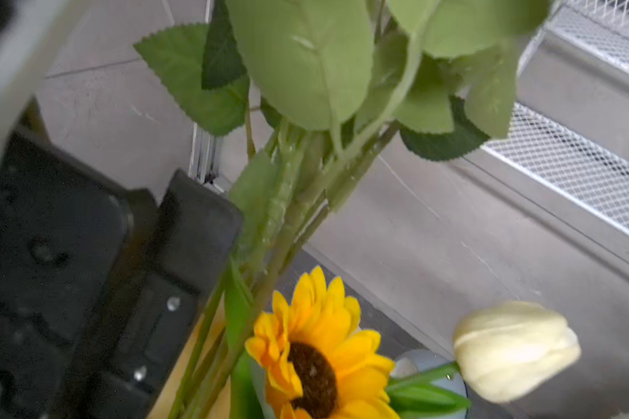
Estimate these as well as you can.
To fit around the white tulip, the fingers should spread 5 cm.
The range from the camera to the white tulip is 16 cm.
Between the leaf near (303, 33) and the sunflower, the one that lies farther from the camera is the sunflower.
